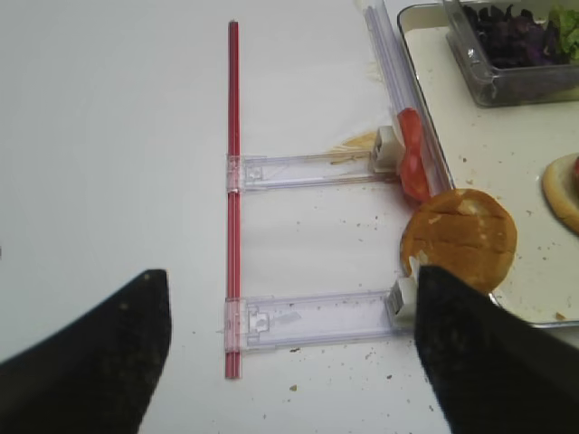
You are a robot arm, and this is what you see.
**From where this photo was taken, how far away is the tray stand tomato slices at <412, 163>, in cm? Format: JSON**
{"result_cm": 35.6}

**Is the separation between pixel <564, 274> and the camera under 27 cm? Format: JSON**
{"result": false}

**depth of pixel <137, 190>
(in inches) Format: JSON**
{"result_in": 15.8}

